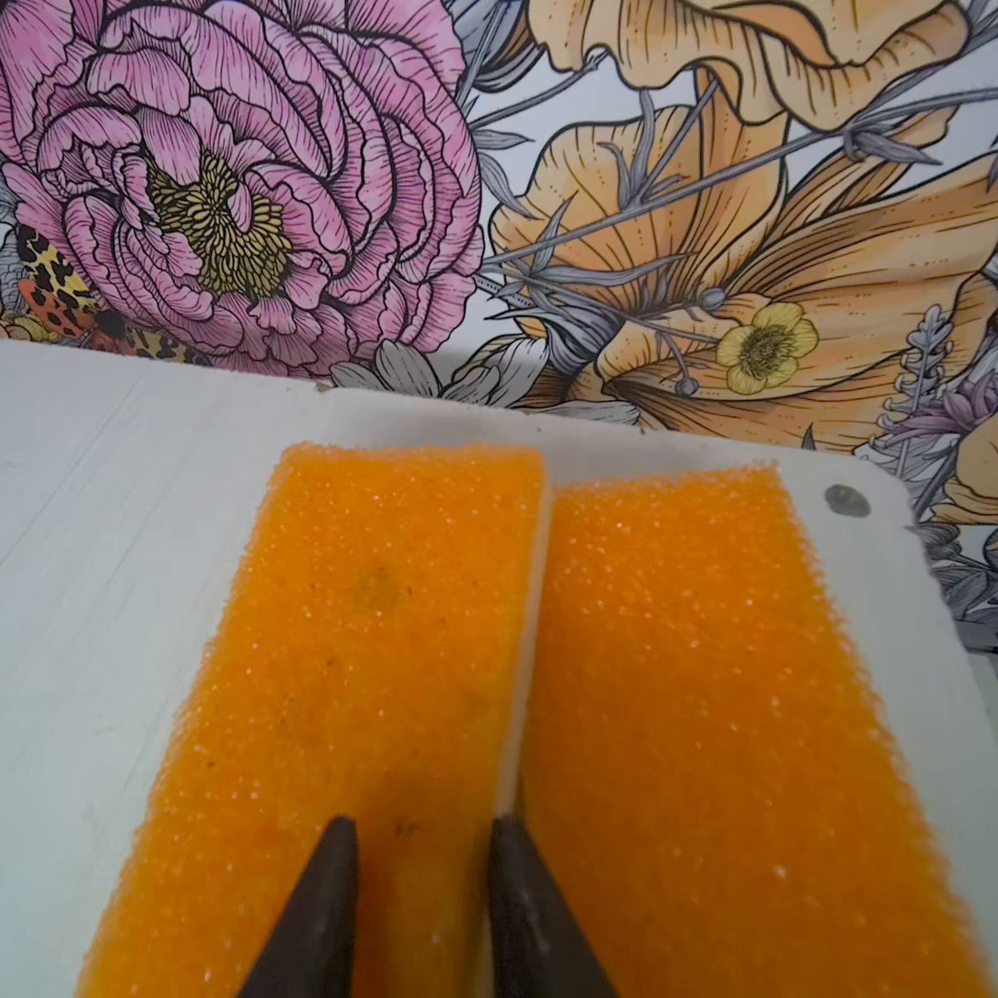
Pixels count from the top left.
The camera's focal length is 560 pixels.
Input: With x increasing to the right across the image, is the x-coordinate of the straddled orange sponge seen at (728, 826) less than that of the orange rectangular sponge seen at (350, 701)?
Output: no
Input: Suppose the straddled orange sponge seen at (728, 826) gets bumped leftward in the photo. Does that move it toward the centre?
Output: yes
